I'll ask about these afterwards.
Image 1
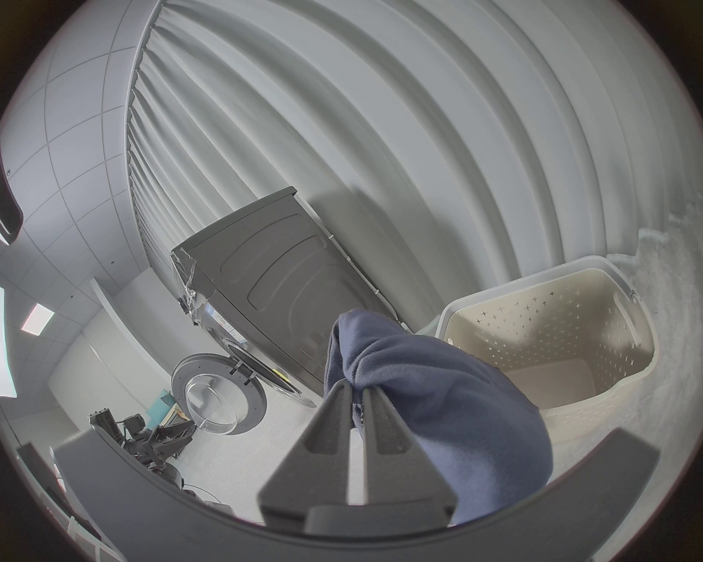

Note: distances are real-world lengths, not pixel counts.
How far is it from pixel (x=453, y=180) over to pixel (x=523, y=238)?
Going straight from pixel (x=453, y=180) to pixel (x=523, y=238) covers 31.8 cm.

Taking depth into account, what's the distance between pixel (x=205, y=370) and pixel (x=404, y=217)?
A string stretched from pixel (x=205, y=370) to pixel (x=404, y=217) would measure 99.3 cm.

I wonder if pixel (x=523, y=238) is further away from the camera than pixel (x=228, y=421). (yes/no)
No

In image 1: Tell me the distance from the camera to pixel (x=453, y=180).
From where the picture was taken, pixel (x=453, y=180) is about 46.9 cm away.

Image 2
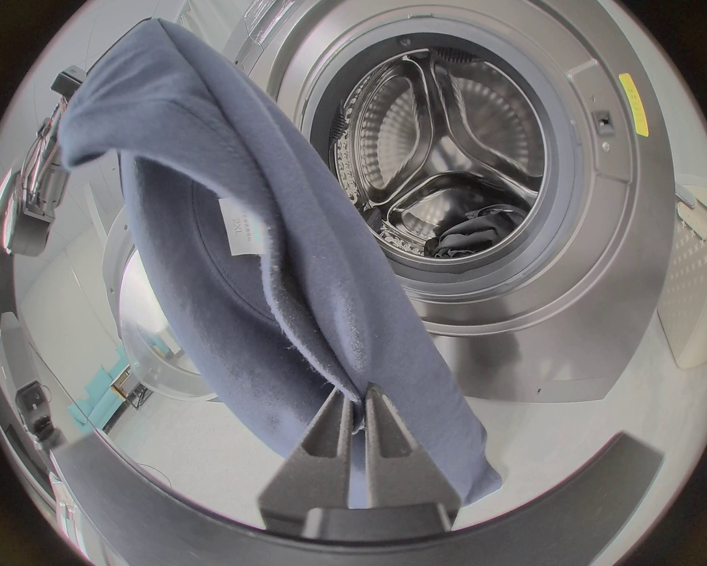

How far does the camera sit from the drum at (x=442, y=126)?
The drum at (x=442, y=126) lies at roughly 31.6 cm from the camera.

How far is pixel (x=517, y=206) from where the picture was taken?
Pixel (x=517, y=206) appears at a camera distance of 33.0 cm.

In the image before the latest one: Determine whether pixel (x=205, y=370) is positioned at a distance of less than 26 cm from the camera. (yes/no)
No

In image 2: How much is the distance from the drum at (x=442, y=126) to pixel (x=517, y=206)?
The 3D distance between the drum at (x=442, y=126) and pixel (x=517, y=206) comes to 24.1 cm.

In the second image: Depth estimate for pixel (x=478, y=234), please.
From where the picture was taken, pixel (x=478, y=234) is about 28.7 cm away.

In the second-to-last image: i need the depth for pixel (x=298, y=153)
The range from the camera to pixel (x=298, y=153) is 61.7 cm.

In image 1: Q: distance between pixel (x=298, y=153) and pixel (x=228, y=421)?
A string stretched from pixel (x=298, y=153) to pixel (x=228, y=421) would measure 122.3 cm.

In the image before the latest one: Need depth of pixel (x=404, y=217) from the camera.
The depth of pixel (x=404, y=217) is 60.6 cm.

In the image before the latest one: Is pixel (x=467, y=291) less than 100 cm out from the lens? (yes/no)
Yes

